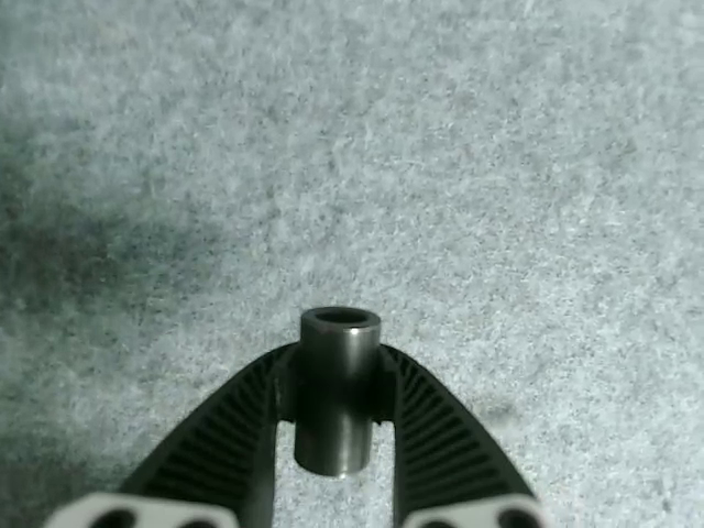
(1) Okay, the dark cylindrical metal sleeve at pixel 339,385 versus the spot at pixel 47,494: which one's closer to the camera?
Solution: the dark cylindrical metal sleeve at pixel 339,385
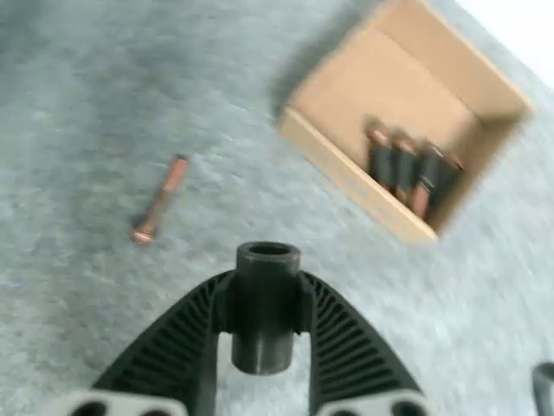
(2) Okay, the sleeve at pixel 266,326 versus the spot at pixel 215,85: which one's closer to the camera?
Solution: the sleeve at pixel 266,326
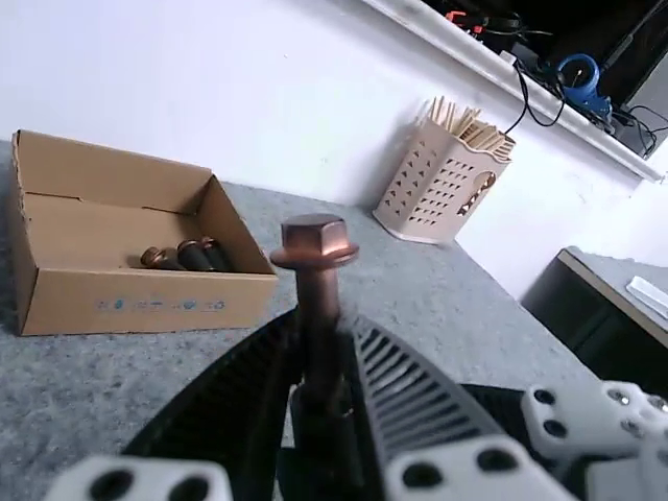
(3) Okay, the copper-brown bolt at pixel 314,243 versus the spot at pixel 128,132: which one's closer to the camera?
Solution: the copper-brown bolt at pixel 314,243
